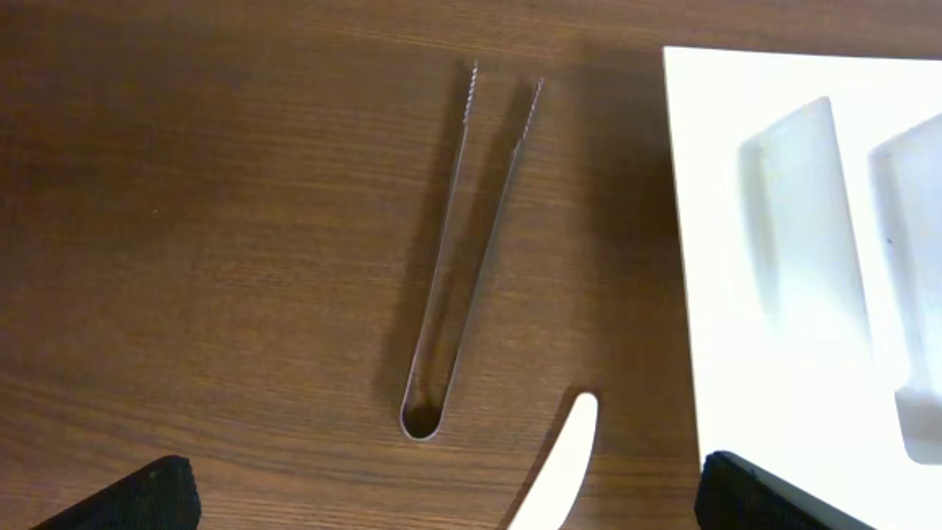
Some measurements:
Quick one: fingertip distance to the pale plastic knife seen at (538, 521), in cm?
roughly 20.0 cm
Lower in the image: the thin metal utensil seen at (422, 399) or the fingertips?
the fingertips
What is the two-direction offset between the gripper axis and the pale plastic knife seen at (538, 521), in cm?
right 4.5 cm, down 15.2 cm
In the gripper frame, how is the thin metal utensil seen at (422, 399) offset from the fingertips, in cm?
left 1.5 cm, down 10.5 cm, forward 16.3 cm
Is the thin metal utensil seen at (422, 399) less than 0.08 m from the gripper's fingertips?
nope
